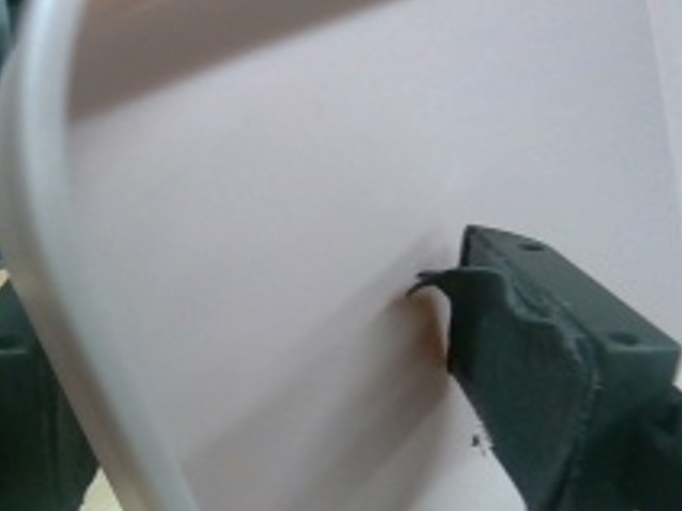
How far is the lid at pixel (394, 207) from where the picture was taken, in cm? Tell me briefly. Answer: In this image, the depth of the lid at pixel (394, 207) is roughly 13.6 cm.
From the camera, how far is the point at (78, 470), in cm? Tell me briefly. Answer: The depth of the point at (78, 470) is 8.4 cm.
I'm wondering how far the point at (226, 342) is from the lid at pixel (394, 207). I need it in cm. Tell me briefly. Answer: The estimated distance from the point at (226, 342) to the lid at pixel (394, 207) is 4.9 cm.
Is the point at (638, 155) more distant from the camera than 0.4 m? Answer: no
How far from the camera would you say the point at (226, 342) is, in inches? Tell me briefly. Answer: The camera sees the point at (226, 342) at a depth of 3.9 in.
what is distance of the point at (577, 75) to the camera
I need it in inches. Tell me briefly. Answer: Looking through the camera, the point at (577, 75) is about 7.5 in away.
